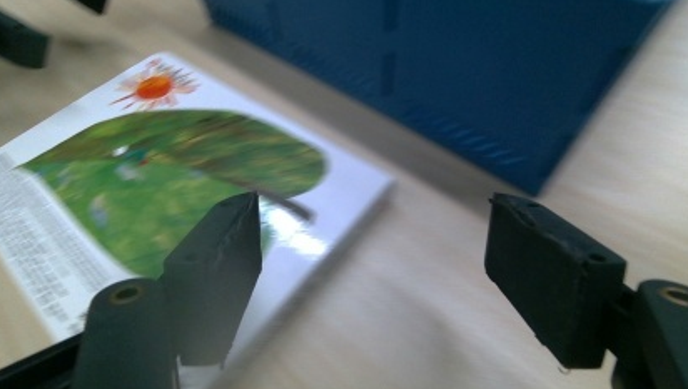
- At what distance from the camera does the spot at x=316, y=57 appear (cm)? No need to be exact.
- Maybe 20cm.
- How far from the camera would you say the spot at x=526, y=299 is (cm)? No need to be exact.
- I'd say 8cm.
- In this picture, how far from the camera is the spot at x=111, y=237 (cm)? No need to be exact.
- Close to 16cm.
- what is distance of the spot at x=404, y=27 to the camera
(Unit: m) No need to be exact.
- Its depth is about 0.15m.
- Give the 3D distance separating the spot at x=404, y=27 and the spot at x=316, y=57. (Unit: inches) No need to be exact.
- Estimated: 3in.
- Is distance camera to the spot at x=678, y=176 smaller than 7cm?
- Nope.
